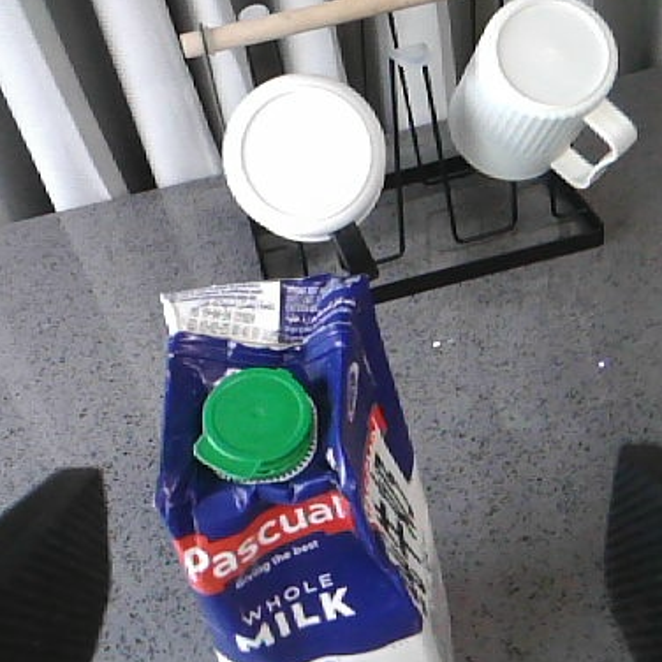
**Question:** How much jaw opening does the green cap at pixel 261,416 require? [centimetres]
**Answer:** approx. 3.1 cm

